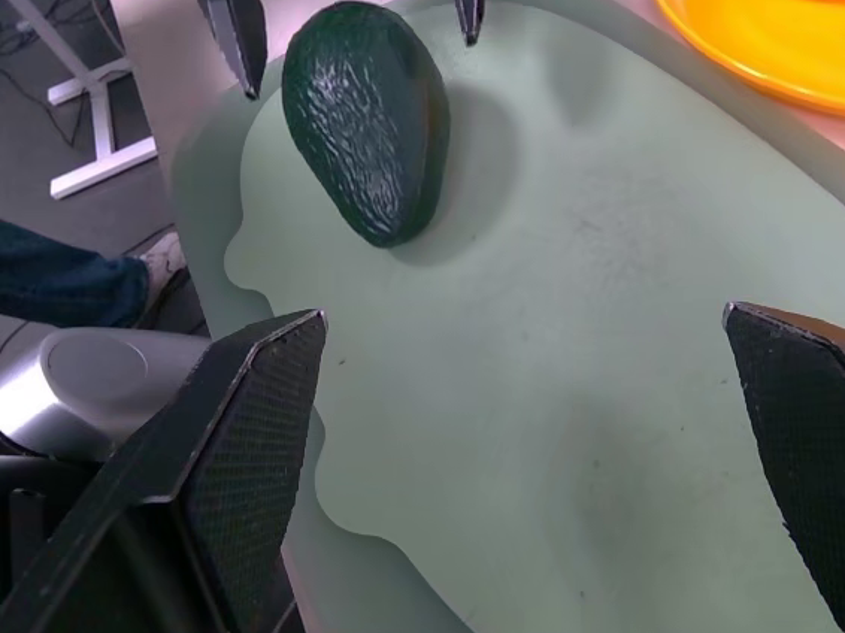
Q: Can you estimate how wide the avocado actually is?
A: 5.7 centimetres
Q: Depth of the avocado from the viewer?
A: 19.4 centimetres
Q: From where this photo was taken, how far away is the cutting board?
A: 17.2 centimetres
